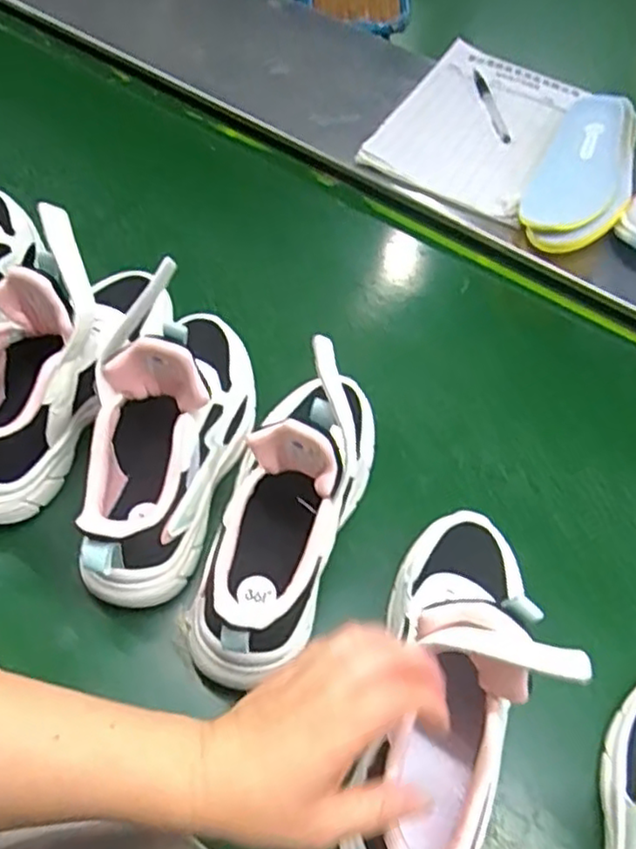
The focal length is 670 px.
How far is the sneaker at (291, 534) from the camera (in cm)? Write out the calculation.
Opposite edges: (331, 341), (204, 677)
Real size across the line of sight: about 24.0 cm
Apparent size = sqrt((331 - 204)^2 + (677 - 341)^2) = 359 px
Depth = focal length * real size / apparent size = 670 * 24.0 / 359 = 44.8 cm
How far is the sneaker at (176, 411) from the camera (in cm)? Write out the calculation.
Opposite edges: (209, 313), (94, 595)
Real size across the line of sight: about 21.9 cm
Apparent size = sqrt((209 - 94)^2 + (595 - 313)^2) = 305 px
Depth = focal length * real size / apparent size = 670 * 21.9 / 305 = 48.1 cm
